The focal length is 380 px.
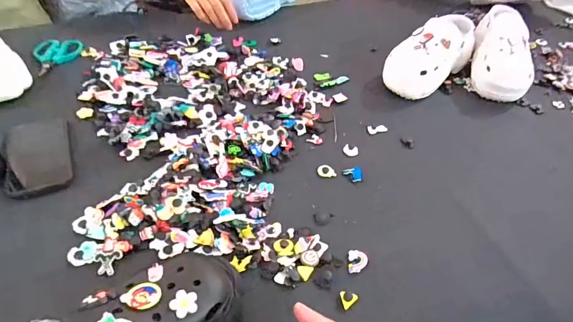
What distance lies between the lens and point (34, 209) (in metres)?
0.531

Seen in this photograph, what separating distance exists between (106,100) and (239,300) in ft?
1.486

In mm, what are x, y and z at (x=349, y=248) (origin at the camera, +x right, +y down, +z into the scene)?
(82, 113, 471)

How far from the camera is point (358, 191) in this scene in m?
0.549

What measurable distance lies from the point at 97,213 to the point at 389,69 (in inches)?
21.68

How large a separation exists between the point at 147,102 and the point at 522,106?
0.702 m

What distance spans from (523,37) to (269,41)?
1.731 ft

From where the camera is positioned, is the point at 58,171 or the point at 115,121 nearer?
the point at 58,171

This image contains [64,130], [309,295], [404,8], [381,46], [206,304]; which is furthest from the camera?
[404,8]

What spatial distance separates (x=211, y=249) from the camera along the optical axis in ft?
1.538

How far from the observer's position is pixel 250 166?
570mm

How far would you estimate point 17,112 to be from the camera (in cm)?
66.9

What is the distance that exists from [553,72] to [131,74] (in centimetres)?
88.3

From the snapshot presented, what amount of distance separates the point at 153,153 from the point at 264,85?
9.35 inches

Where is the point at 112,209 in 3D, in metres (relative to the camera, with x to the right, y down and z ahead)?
(-0.224, 0.064, 0.516)

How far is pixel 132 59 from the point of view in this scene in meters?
0.772

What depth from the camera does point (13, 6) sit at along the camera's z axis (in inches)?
76.86

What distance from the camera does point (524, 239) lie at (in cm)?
90.5

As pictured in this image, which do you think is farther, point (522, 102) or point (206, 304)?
point (522, 102)

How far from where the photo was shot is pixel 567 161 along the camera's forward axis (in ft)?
2.316

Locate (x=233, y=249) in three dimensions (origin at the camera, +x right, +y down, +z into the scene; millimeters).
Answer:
(-64, 110, 469)

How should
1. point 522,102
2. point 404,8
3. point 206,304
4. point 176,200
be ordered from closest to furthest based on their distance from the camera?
point 206,304 < point 176,200 < point 522,102 < point 404,8

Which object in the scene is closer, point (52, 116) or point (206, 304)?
point (206, 304)
